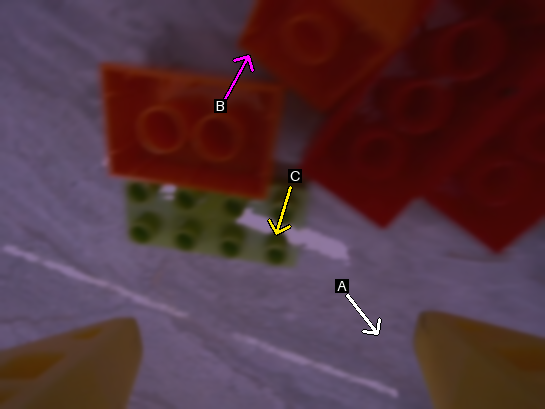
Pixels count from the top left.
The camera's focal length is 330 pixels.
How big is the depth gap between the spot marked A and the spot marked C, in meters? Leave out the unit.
0.028
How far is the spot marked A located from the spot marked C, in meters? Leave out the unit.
0.069
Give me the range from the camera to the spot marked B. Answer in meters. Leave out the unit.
0.102
